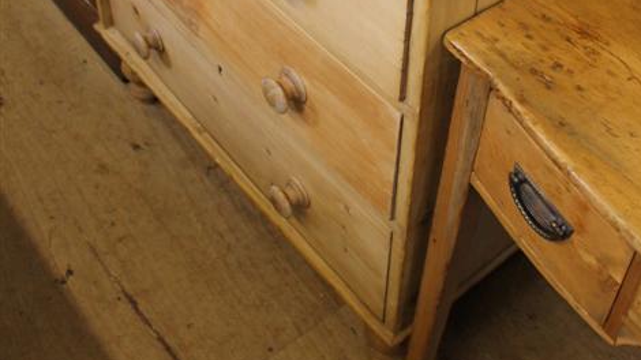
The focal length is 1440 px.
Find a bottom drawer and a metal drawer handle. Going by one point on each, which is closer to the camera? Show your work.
Bottom drawer: pixel (257, 142), depth ~ 220.0 cm
Metal drawer handle: pixel (538, 207), depth ~ 169.3 cm
Compare the depths: 169.3 < 220.0
Closer: metal drawer handle
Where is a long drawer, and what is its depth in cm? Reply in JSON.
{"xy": [248, 34], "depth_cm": 205.6}
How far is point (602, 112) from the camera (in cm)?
163.8
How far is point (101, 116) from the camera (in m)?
2.649
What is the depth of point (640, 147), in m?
1.601
